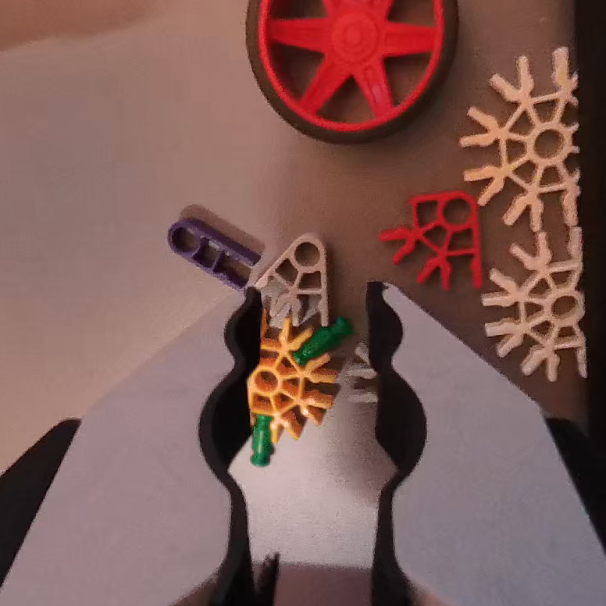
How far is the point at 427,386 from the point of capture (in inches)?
3.90

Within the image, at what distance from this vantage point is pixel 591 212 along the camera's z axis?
0.134 meters

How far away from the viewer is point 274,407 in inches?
6.77

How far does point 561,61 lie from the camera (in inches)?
5.38

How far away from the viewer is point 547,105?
0.142 m

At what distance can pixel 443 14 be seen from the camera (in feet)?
0.416

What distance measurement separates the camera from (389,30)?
138mm

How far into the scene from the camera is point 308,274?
0.545ft
